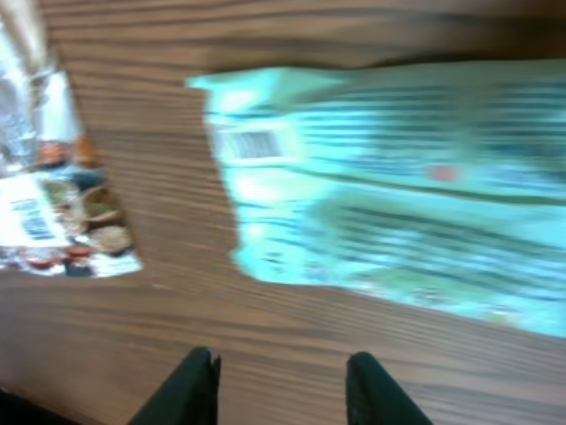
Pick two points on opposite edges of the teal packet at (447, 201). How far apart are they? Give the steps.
Physical size ≈ 6.9 cm
Endpoints: (447, 64), (447, 311)
Size in pixels = 311 - 64 = 247 px
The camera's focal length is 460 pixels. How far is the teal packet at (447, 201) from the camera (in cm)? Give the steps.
Distance from the camera = focal length · physical size / size in pixels = 460 · 6.9 / 247 = 12.9 cm
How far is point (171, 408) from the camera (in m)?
0.066
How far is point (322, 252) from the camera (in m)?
0.149
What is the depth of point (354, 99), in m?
0.121
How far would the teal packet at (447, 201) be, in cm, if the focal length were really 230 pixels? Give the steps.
Distance from the camera = focal length · physical size / size in pixels = 230 · 6.9 / 247 = 6.4 cm
